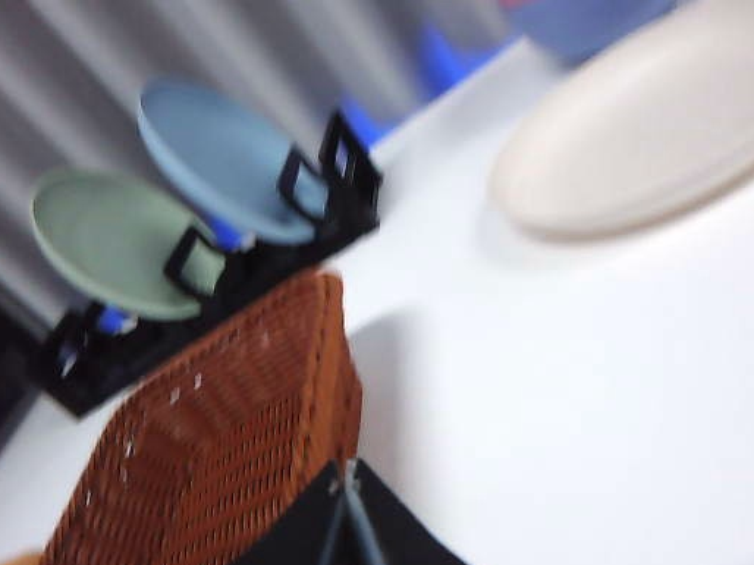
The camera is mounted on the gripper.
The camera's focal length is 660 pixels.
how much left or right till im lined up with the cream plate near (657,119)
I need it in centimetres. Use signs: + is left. -19.3
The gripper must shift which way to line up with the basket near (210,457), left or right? left
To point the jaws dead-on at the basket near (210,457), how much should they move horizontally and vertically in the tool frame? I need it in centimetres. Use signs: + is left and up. (9.3, -15.8)
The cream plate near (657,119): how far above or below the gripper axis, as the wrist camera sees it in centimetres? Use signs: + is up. 5.6
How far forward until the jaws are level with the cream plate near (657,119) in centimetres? 33.0
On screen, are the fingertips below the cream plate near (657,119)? yes
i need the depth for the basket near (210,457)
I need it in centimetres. 45.0
